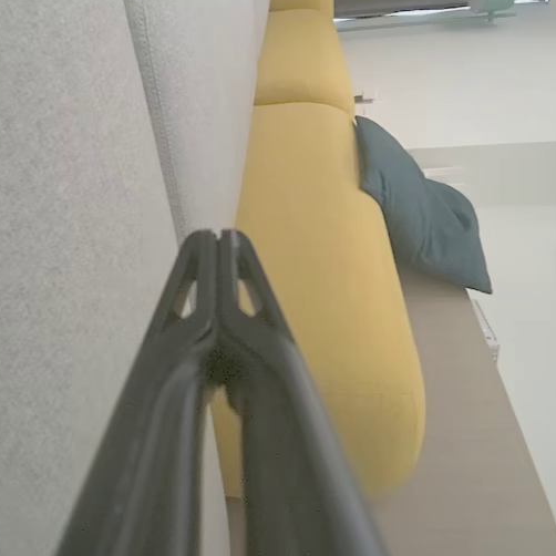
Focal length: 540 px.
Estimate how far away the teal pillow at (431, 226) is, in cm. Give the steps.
Real size ≈ 46.2 cm
Edges: (382, 127), (460, 285)
Size in pixels = √((460 - 382)² + (285 - 127)²) = 176 px
Depth = focal length · real size / size in pixels = 540 · 46.2 / 176 = 141.8 cm
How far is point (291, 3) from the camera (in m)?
2.726
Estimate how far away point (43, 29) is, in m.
0.253
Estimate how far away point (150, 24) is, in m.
0.590
